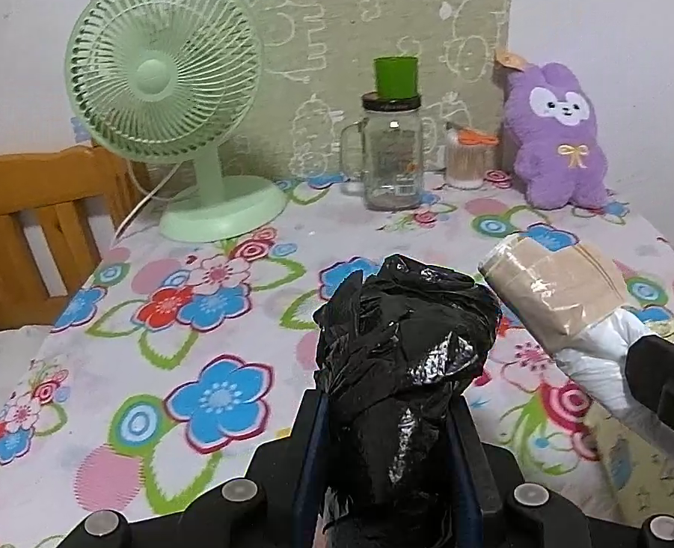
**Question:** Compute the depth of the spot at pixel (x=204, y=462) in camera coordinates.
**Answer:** about 28.2cm

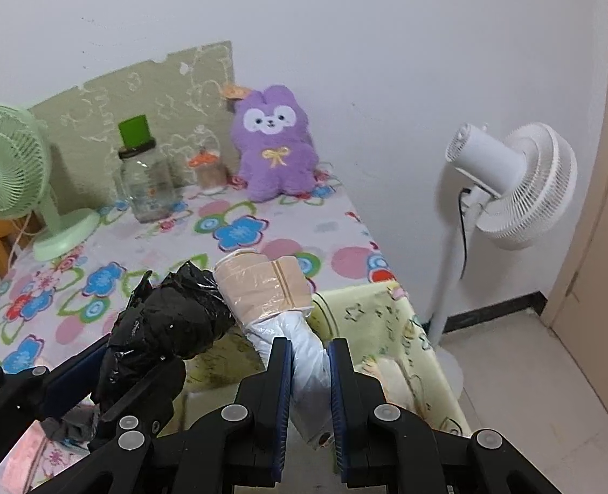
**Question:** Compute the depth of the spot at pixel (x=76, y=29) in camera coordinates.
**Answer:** about 43.8cm

